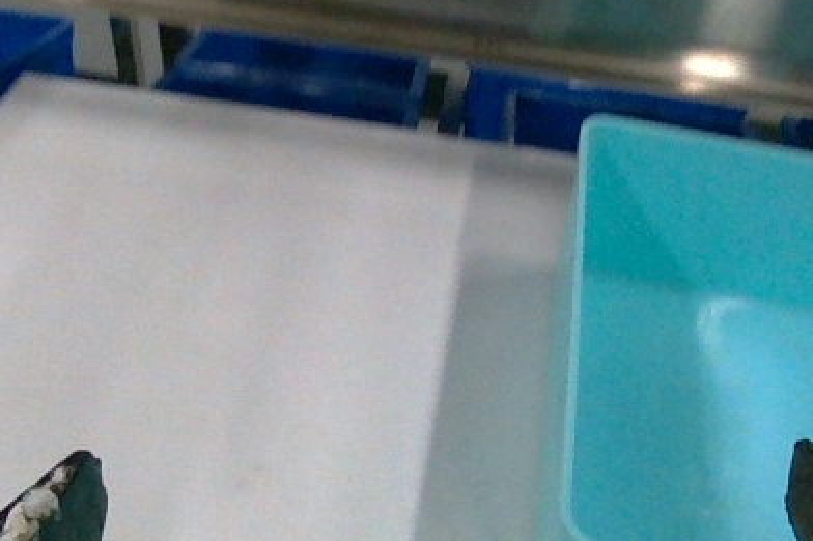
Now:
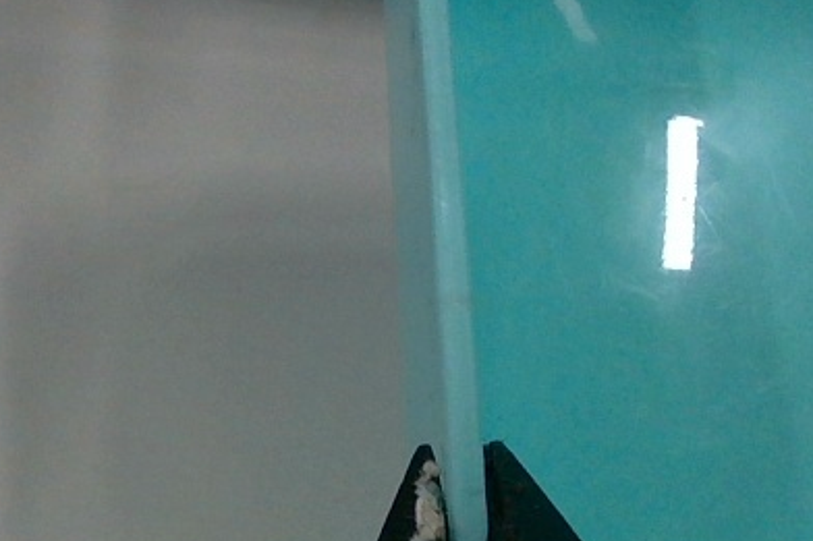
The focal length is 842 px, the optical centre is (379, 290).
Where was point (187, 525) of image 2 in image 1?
[471, 465]
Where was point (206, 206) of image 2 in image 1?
[466, 286]
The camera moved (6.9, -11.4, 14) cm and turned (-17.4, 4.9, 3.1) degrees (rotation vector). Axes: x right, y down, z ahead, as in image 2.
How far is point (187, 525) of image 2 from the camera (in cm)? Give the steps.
In image 1: (471, 465)
Lens distortion: small
Corrected for the turn = (471, 465) rotated by (17.4, -4.9, -3.1) degrees = (400, 203)
Disparity in y = 203 - 525 = -322 px
Pixels from centre = 203 - 290 = -87 px
Depth = (focal length × move down - pixels from centre × move ahead) / disparity = (842 × (-11.4) - (-87) × 14) / (-322) = (-9598.8 - (-1218)) / (-322) = -8380.8 / (-322) = 26.0 cm
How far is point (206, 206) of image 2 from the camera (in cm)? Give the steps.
In image 1: (466, 286)
Lens distortion: small
Corrected for the turn = (466, 286) rotated by (17.4, -4.9, -3.1) degrees = (388, 19)
Disparity in y = 19 - 206 = -187 px
Pixels from centre = 19 - 290 = -271 px
Depth = (focal length × move down - pixels from centre × move ahead) / disparity = (842 × (-11.4) - (-271) × 14) / (-187) = (-9598.8 - (-3794)) / (-187) = -5804.8 / (-187) = 31.0 cm
